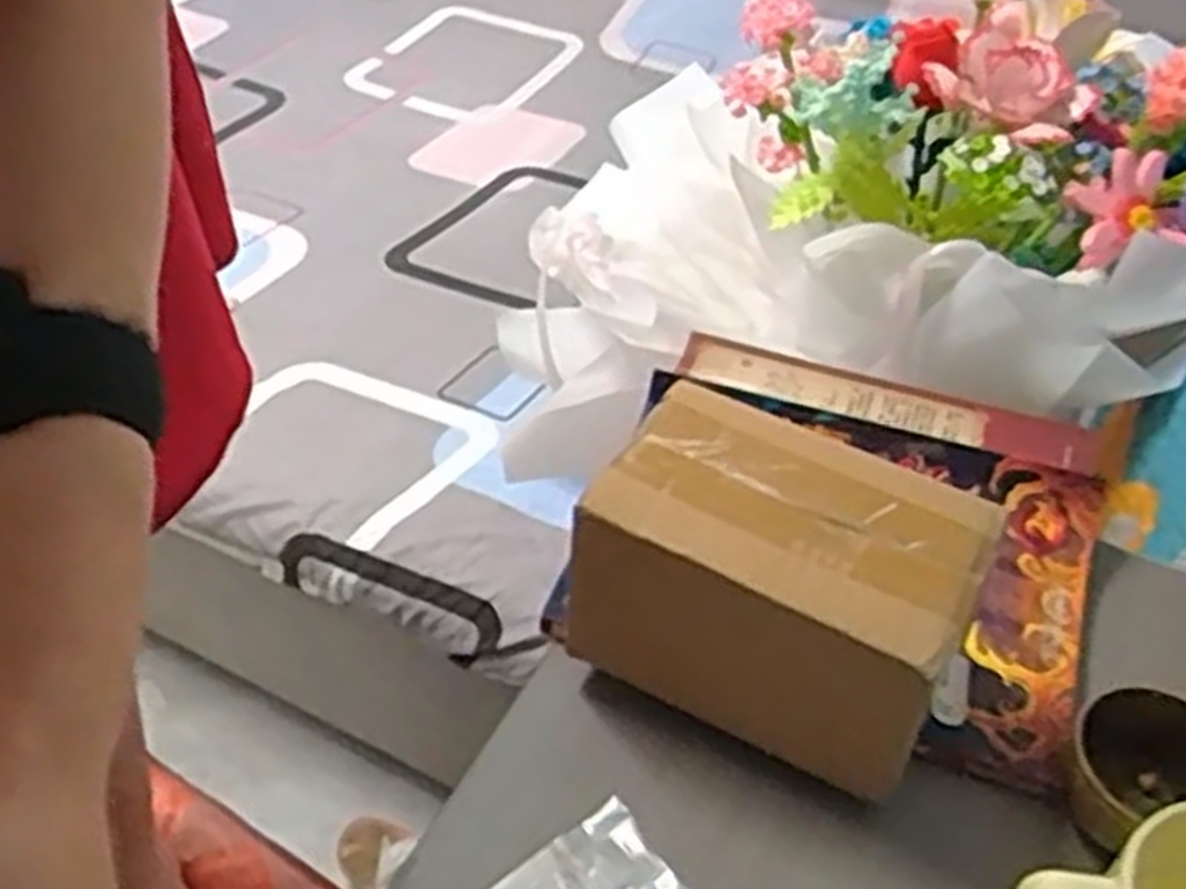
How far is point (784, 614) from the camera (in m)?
0.462
